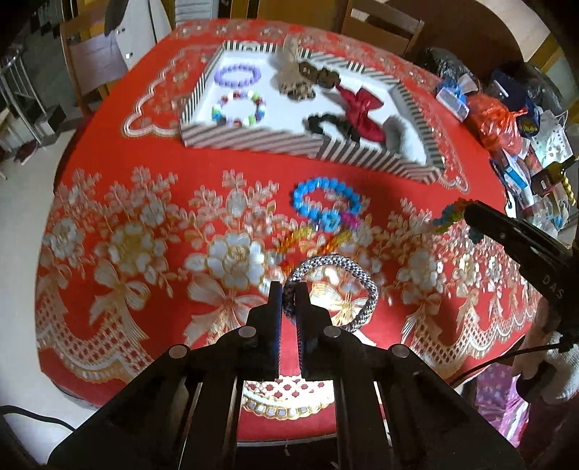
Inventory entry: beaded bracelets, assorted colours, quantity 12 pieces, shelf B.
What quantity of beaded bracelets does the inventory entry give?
The entry gives a quantity of 12 pieces.
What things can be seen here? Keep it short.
Table, patterned tablecloth, striped box, bead bracelets, hair ties, chairs, plastic bags, robot grippers
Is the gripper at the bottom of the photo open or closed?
Partly open
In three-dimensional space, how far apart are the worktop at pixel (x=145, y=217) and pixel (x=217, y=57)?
Around 26.1 cm, point to point.
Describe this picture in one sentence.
Black robot grippers reach over a table with a red floral cloth, where beaded bracelets lie near a striped box holding more accessories.
